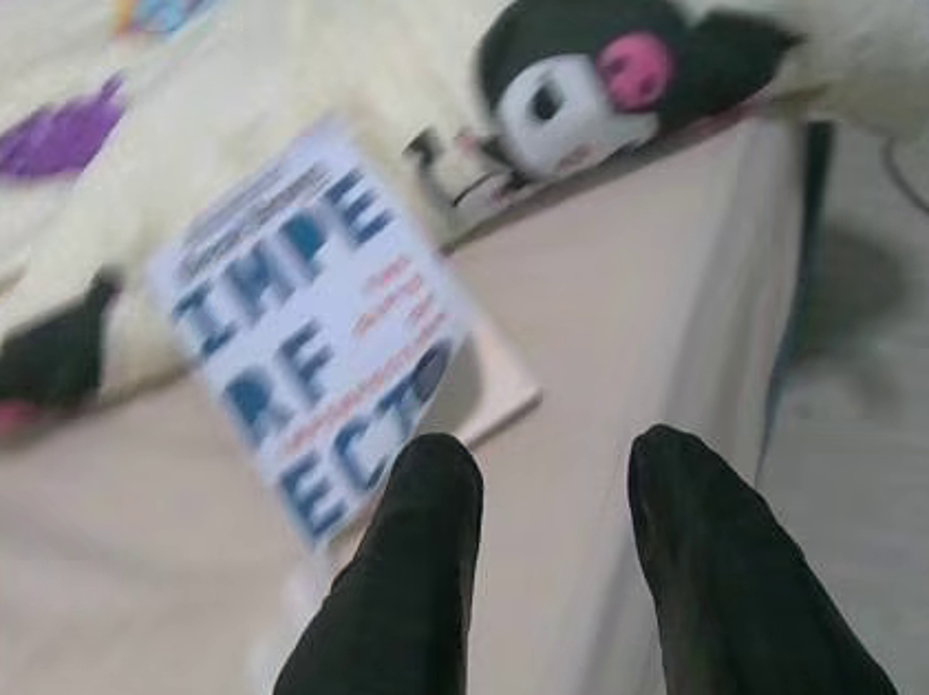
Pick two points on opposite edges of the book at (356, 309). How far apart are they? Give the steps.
Real size ≈ 14.5 cm
Edges: (220, 404), (436, 254)
Size in pixels = sqrt((436 - 220)^2 + (404 - 254)^2) = 263 px
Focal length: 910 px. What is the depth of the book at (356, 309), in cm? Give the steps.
Distance from the camera = focal length * real size / size in pixels = 910 * 14.5 / 263 = 50.2 cm
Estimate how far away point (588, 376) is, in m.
0.486
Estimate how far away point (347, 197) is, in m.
0.511
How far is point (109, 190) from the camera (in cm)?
54.7
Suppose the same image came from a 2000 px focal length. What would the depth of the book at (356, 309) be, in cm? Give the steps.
Distance from the camera = focal length * real size / size in pixels = 2000 * 14.5 / 263 = 110.3 cm
